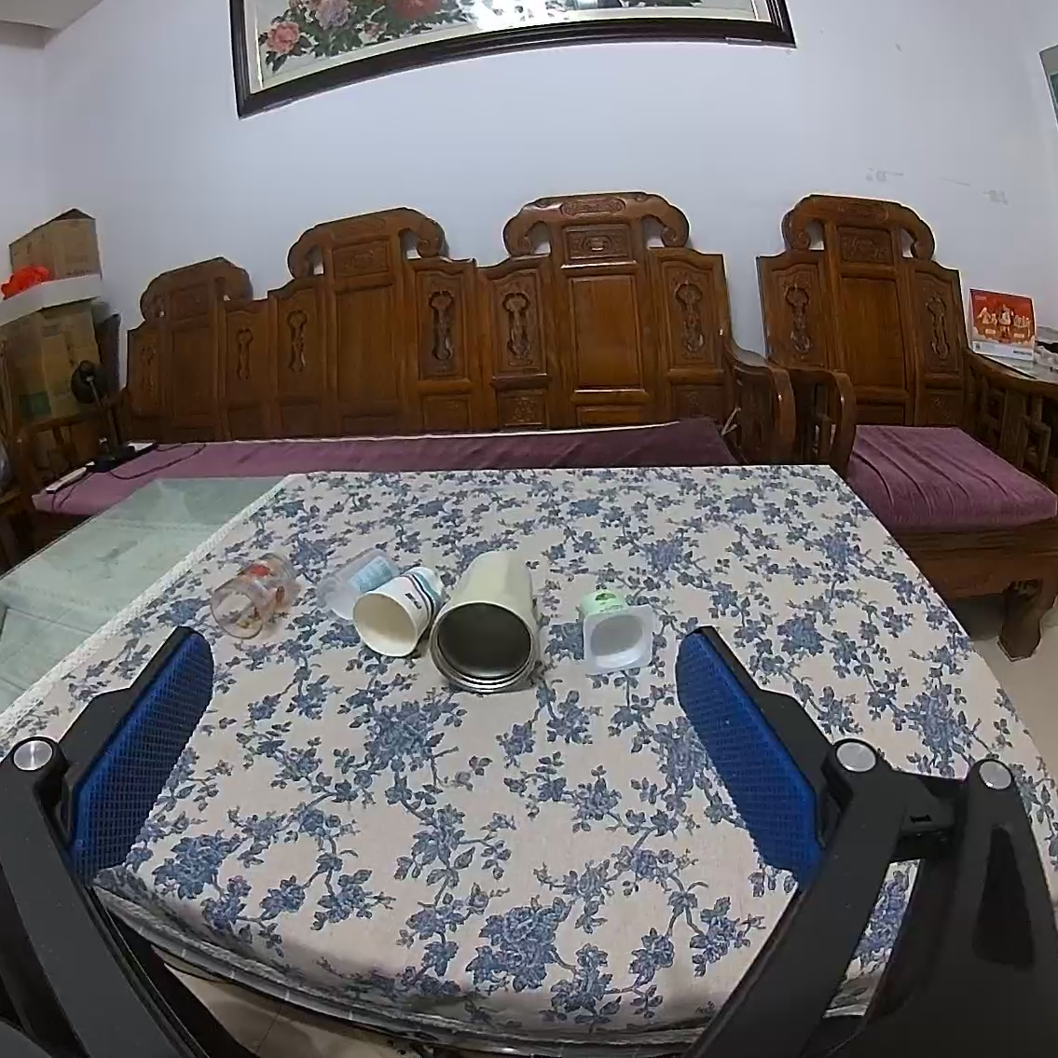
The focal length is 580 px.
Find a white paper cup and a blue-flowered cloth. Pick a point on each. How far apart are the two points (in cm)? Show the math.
White paper cup: at (392, 613), depth ≈ 53.1 cm
Blue-flowered cloth: at (366, 841), depth ≈ 33.7 cm
Gap in the image plane ≈ 12.3 cm
Depth gap = 53.1 - 33.7 = 19.4 cm
Straight-line distance = sqrt(gap in the image plane^2 + depth gap^2) = sqrt(12.3^2 + 19.4^2) = 23.0 cm
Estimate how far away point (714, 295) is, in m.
1.391
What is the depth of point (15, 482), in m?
1.620
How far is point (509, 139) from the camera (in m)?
1.459
